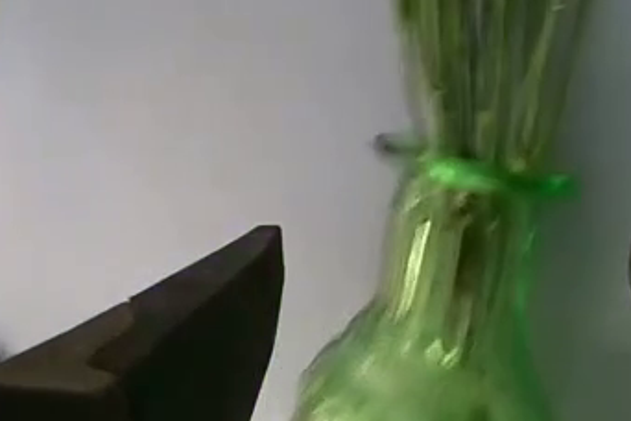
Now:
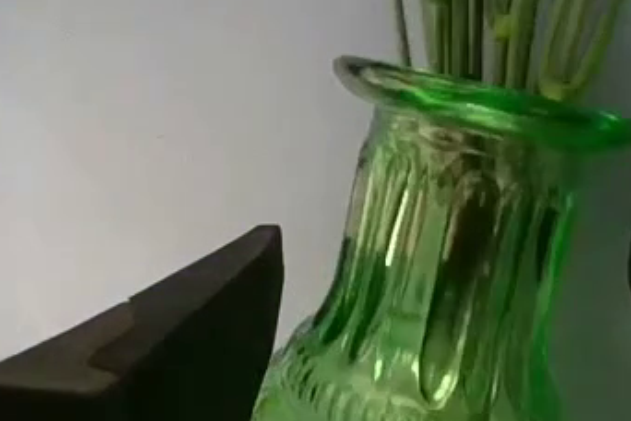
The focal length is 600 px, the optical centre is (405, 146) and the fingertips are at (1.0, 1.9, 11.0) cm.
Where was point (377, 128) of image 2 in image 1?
[402, 187]
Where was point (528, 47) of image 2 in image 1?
[505, 125]
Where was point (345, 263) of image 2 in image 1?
[385, 271]
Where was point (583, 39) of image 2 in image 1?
[541, 120]
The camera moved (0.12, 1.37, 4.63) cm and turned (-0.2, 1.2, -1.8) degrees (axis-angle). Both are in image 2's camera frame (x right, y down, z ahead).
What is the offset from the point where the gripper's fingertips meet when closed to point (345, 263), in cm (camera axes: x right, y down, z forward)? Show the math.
Same point in image 1: (385, 271)
Lens distortion: small
Without the rotation = (385, 271) rotated by (0.2, -1.2, 1.8) degrees = (369, 268)
Parallax in x = 369 - 345 = 24 px
Pixels from centre = 369 - 405 = -36 px
Depth = (focal length * move right - pixels from centre * move ahead) / parallax = (600 * 0.12 - (-36) * 4.63) / 24 = (72 - (-166.68)) / 24 = 238.68 / 24 = 9.9 cm
Right of the camera = (x - centre x) * depth / focal length = (345 - 405) * 9.9 / 600 = -1.0 cm
Down from the camera = (y - centre y) * depth / focal length = (263 - 146) * 9.9 / 600 = 1.9 cm
From the fingertips = (right, down, depth) - fingertips = (-1.0, 1.9, 9.9) - (1.0, 1.9, 11.0) = (-2.0, 0.0, -1.1) cm
Between the fingers? yes
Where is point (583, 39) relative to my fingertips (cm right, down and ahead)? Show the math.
Same point in image 1: (541, 120)
Lens distortion: small
Without the rotation = (541, 120) rotated by (0.2, -1.2, 1.8) degrees = (529, 122)
Parallax in y = 122 - 39 = 83 px
Pixels from centre = 122 - 146 = -24 px
Depth = (focal length * move down - pixels from centre * move ahead) / parallax = (600 * 1.37 - (-24) * 4.63) / 83 = (822 - (-111.12)) / 83 = 933.12 / 83 = 11.2 cm
Right of the camera = (x - centre x) * depth / focal length = (583 - 405) * 11.2 / 600 = 3.3 cm
Down from the camera = (y - centre y) * depth / focal length = (39 - 146) * 11.2 / 600 = -2.0 cm
From the fingertips = (right, down, depth) - fingertips = (3.3, -2.0, 11.2) - (1.0, 1.9, 11.0) = (2.3, -3.9, 0.2) cm
Between the fingers? no
